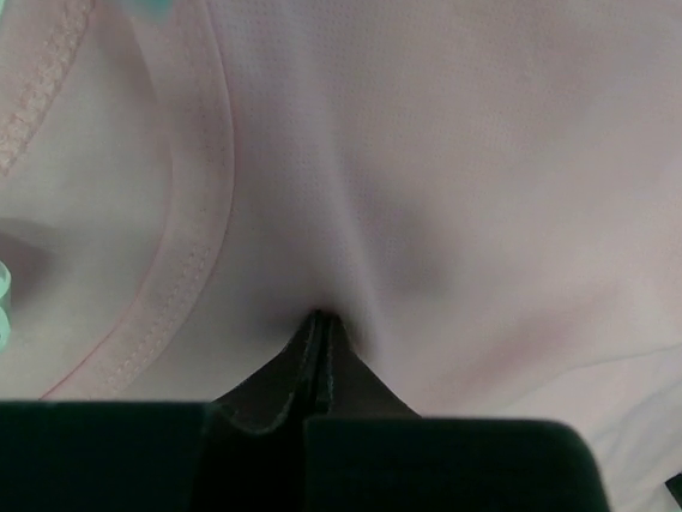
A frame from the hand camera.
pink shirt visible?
Yep.

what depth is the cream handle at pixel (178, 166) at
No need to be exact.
I don't see any cream handle in this image.

